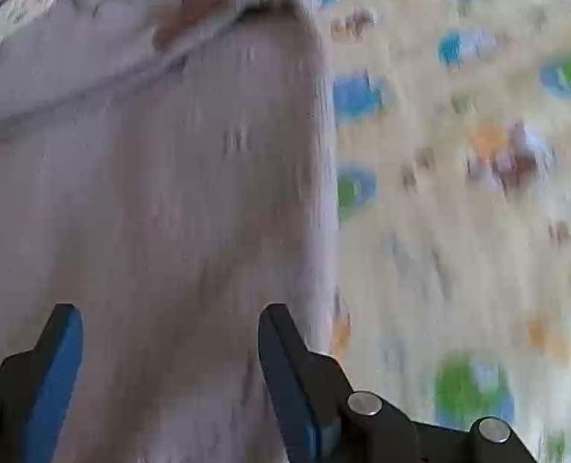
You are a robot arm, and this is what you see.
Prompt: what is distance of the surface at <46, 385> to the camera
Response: About 7.9 cm

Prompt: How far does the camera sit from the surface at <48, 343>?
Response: About 9.1 cm

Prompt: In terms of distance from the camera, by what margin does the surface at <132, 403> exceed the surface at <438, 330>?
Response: About 3.8 cm

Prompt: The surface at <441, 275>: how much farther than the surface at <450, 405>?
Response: About 2.1 cm

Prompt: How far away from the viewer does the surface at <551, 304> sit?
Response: About 11.6 cm

